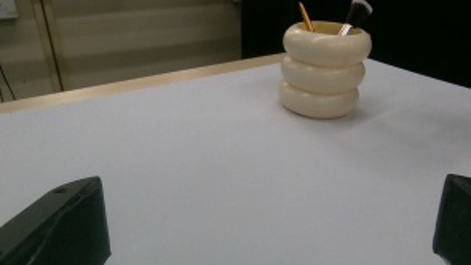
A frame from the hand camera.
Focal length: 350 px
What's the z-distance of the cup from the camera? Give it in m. 0.389 m
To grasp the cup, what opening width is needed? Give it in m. 0.098 m
